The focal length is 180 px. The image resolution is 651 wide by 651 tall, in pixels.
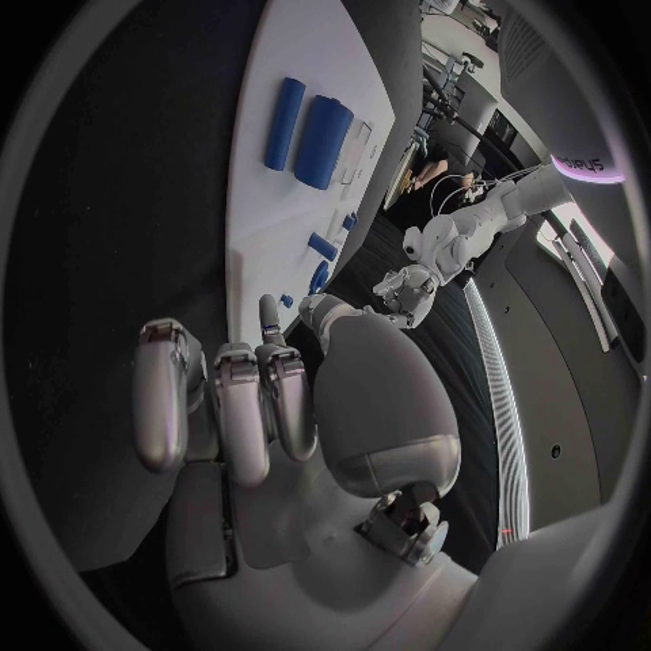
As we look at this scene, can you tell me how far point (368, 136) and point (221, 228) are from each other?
8.08 inches

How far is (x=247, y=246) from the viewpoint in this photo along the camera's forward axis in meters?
0.131

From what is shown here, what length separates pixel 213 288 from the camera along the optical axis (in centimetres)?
14.0

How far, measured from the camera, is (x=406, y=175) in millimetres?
1549

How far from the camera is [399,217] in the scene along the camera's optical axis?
2315mm

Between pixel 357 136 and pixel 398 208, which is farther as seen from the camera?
pixel 398 208

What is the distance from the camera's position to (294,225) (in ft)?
0.583

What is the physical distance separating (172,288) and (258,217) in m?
0.080

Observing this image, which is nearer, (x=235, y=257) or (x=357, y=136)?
(x=235, y=257)

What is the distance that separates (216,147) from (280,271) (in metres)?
0.125

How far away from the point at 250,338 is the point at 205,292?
0.261 ft

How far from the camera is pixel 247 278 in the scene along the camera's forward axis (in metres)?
0.144

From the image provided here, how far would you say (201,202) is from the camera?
89 mm

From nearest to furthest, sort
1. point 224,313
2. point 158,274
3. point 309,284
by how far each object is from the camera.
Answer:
point 158,274 < point 224,313 < point 309,284

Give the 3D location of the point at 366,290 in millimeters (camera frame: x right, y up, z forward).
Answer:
(312, 184, 1198)

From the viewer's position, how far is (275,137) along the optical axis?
9.3 cm

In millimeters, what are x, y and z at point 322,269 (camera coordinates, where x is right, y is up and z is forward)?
(3, 92, 370)

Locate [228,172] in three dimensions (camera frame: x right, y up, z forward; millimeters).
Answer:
(-59, 79, 94)

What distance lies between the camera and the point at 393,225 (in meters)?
2.398

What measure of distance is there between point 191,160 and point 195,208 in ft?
0.081

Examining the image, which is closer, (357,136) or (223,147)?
(223,147)

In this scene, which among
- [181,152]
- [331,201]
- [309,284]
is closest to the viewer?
[181,152]

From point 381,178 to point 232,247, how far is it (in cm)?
55.2
